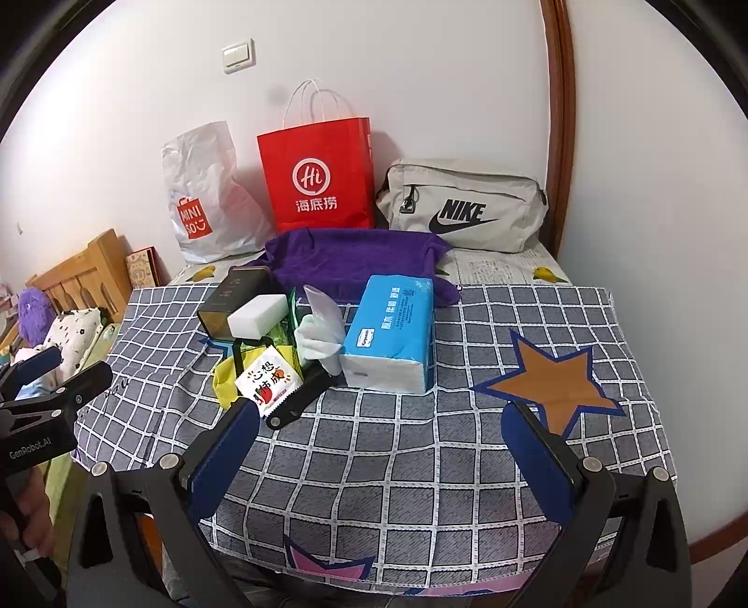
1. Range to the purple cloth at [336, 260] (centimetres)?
Somewhere near 55.0 centimetres.
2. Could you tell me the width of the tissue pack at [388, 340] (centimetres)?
The tissue pack at [388, 340]: about 8.8 centimetres.
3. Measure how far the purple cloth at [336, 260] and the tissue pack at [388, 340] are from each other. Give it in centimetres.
Around 30.2 centimetres.
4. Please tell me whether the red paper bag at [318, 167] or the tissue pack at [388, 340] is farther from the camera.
My answer is the red paper bag.
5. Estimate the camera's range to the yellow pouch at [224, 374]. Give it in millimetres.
Its depth is about 303 millimetres.
